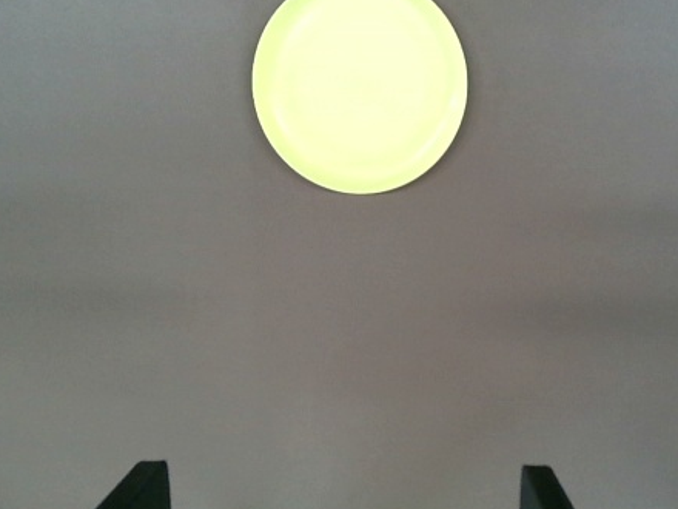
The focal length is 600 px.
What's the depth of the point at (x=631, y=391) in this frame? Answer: about 59.0 centimetres
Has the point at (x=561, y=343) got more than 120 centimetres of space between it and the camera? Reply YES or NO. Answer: NO
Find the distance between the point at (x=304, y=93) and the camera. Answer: about 53.4 centimetres
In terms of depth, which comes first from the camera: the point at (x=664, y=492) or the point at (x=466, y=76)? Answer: the point at (x=466, y=76)
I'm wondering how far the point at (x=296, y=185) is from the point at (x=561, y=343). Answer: about 30.4 centimetres
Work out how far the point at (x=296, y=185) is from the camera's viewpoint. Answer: about 56.2 centimetres
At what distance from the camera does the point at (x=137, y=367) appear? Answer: about 63.3 centimetres
